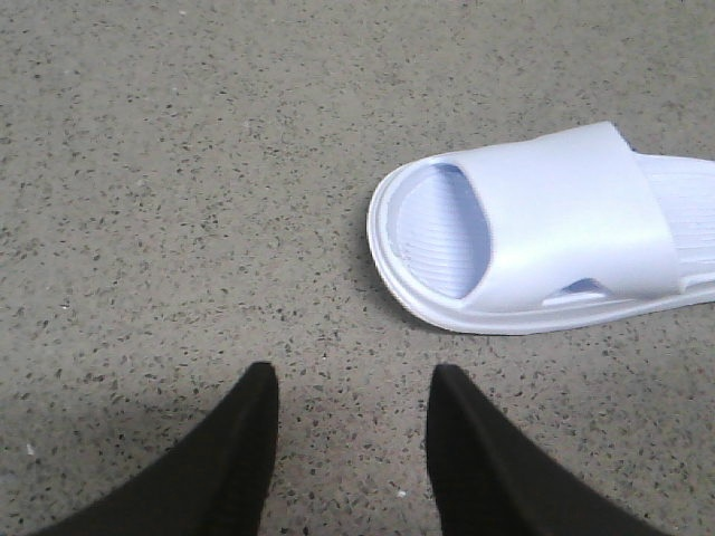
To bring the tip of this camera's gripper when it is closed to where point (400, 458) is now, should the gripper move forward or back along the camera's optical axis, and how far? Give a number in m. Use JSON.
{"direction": "forward", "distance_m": 0.108}

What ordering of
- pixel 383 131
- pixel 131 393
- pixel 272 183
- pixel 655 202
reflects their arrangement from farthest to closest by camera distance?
pixel 383 131 → pixel 272 183 → pixel 655 202 → pixel 131 393

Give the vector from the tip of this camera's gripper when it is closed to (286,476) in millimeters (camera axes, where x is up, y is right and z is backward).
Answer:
(-55, -27, -96)

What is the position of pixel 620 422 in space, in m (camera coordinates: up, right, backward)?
(-0.080, 0.119, -0.252)

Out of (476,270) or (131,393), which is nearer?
(131,393)

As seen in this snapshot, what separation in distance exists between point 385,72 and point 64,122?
0.592 feet

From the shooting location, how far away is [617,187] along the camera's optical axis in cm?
24.3

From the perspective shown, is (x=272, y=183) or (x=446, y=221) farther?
(x=272, y=183)

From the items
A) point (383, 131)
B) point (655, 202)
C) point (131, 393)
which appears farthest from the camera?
point (383, 131)

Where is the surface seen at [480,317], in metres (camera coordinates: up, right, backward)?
(-0.031, 0.053, -0.240)

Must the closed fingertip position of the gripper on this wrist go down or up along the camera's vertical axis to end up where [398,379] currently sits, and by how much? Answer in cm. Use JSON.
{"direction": "down", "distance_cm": 2.5}

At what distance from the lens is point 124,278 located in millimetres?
240

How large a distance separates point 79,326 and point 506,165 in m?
0.195

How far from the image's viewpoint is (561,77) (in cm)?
37.0

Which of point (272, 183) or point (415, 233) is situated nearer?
point (415, 233)

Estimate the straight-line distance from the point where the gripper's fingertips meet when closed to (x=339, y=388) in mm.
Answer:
121

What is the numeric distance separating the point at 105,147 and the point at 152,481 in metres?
0.236

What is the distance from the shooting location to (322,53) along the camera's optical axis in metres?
0.337

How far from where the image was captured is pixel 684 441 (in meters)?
0.253

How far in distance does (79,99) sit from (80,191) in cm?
5.7

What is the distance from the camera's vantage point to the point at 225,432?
3.27 inches

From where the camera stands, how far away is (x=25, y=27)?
300 millimetres

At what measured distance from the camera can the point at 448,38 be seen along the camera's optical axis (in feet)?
1.205

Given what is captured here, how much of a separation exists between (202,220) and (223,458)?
0.650 ft

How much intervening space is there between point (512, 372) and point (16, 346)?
0.209 metres

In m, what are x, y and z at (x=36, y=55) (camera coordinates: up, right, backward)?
(0.100, -0.169, -0.292)

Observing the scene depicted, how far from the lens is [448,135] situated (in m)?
0.322
